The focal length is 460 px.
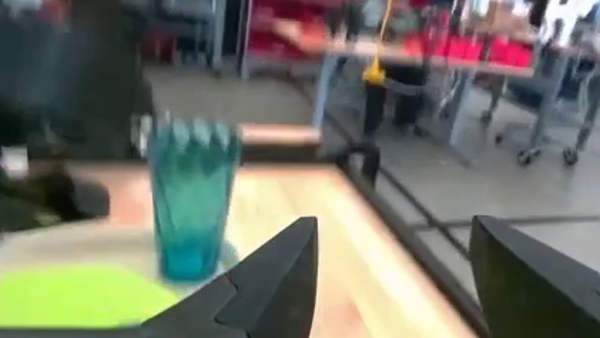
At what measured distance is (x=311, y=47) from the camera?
251.4cm

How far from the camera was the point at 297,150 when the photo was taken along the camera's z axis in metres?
0.813

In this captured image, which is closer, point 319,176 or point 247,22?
point 319,176

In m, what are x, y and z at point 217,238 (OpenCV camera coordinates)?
(-0.084, 0.072, 0.493)

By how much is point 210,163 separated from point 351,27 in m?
2.424

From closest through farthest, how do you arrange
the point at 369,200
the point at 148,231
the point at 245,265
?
the point at 245,265, the point at 148,231, the point at 369,200

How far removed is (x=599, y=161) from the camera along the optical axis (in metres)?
3.545

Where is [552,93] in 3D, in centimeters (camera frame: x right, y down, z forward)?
(177.6, -53.2, 305.8)

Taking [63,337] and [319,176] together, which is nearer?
[63,337]

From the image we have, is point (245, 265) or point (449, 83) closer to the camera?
point (245, 265)

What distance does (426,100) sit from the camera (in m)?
3.683

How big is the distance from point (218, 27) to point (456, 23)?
6.826 feet

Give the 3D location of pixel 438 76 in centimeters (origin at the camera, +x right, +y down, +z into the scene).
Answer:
(108.9, -72.9, 351.7)

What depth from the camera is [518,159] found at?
10.939ft

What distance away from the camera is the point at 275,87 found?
13.374 feet

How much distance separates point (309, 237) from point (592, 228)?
116.34 inches

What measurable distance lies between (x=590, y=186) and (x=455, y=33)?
1.488 meters

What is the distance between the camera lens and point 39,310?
0.417m

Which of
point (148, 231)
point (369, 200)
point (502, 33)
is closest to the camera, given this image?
point (148, 231)

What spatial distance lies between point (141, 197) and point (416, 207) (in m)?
2.017

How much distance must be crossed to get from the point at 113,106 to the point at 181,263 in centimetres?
35.1

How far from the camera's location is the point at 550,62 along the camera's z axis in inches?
119.65

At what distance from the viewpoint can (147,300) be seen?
0.436m
